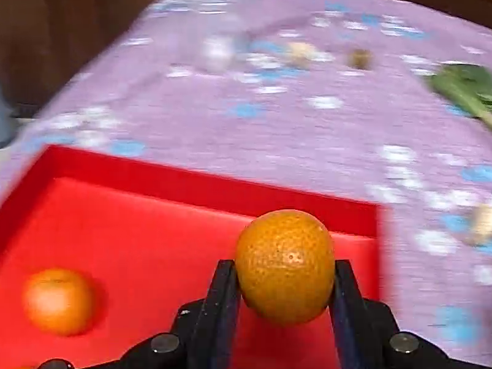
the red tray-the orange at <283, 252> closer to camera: the orange
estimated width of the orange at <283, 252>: 2.8 cm
